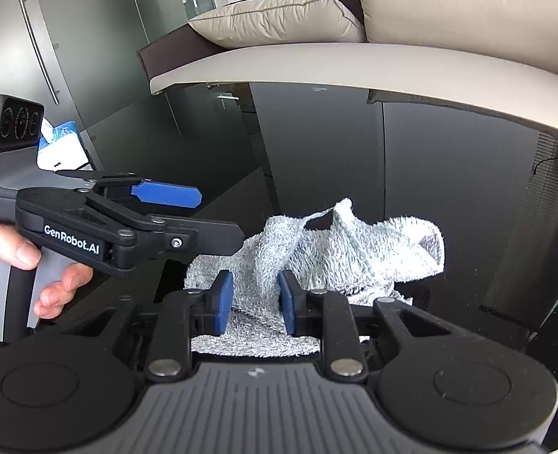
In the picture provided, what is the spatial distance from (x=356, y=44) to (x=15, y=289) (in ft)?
4.544

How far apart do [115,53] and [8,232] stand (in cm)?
344.3

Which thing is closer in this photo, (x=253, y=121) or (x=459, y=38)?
(x=253, y=121)

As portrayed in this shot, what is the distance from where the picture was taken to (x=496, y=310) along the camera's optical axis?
178 mm

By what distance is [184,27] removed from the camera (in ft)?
5.118

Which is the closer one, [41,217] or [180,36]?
[41,217]

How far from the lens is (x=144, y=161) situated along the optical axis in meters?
0.470

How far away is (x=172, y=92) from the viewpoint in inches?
33.04

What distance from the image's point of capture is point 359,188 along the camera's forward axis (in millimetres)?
316

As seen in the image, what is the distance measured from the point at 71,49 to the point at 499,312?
139.57 inches

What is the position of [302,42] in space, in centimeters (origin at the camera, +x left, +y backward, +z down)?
(-13.1, -132.3, -90.0)

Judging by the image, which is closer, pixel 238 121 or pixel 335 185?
pixel 335 185

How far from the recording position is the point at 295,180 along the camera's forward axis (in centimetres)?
34.8

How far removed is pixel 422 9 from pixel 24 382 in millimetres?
1397

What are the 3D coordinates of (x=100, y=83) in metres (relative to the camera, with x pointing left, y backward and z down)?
(1.874, -2.609, -1.501)

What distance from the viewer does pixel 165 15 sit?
2.768 meters

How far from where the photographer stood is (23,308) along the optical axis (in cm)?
14.7

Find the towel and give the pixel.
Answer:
(342,251)
